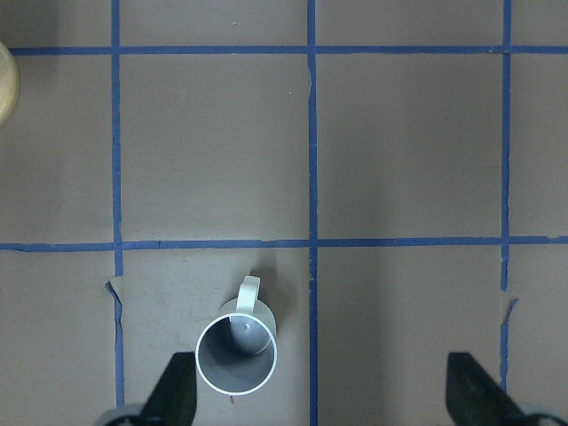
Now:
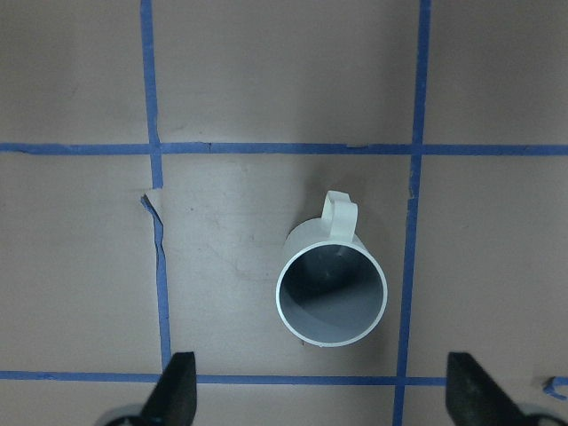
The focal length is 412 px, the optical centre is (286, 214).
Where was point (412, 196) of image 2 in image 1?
[312, 278]
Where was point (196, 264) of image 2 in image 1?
[147, 336]
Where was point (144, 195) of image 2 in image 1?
[108, 282]
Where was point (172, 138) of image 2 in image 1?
[131, 237]
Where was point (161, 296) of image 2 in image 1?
[118, 363]
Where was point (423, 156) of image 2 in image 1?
[318, 248]
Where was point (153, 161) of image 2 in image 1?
[116, 255]
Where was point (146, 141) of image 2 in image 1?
[112, 240]
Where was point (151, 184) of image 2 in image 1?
[114, 273]
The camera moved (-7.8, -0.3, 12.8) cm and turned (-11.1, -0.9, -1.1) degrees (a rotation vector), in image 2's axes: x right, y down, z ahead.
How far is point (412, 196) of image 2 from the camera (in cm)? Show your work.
Match in image 1: (312, 278)
Lens distortion: small
Without the rotation = (312, 278) rotated by (11.1, 0.9, 1.1) degrees = (318, 198)
Shift in x = 318 - 412 = -94 px
Pixels from centre = 318 - 286 = 32 px
Depth = (focal length * move right - pixels from centre * move ahead) / shift = (412 * (-7.8) - 32 * 12.8) / (-94) = (-3213.6 - 409.6) / (-94) = -3623.2 / (-94) = 38.5 cm
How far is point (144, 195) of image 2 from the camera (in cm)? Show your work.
Match in image 1: (108, 282)
Lens distortion: small
Without the rotation = (108, 282) rotated by (11.1, 0.9, 1.1) degrees = (117, 198)
Shift in x = 117 - 144 = -27 px
Pixels from centre = 117 - 286 = -169 px
Depth = (focal length * move right - pixels from centre * move ahead) / shift = (412 * (-7.8) - (-169) * 12.8) / (-27) = (-3213.6 - (-2163.2)) / (-27) = -1050.4 / (-27) = 38.9 cm
